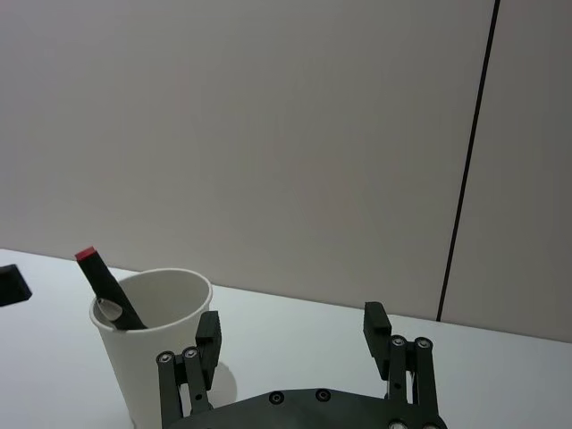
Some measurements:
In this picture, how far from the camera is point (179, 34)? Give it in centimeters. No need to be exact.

Roughly 40 cm.

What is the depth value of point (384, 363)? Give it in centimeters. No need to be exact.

That's 14 cm.

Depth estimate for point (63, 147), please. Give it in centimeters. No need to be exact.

It's roughly 49 cm from the lens.

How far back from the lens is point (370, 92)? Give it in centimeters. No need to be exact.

Roughly 36 cm.

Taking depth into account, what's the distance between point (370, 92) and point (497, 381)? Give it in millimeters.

317 mm

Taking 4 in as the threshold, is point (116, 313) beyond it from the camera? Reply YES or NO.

YES

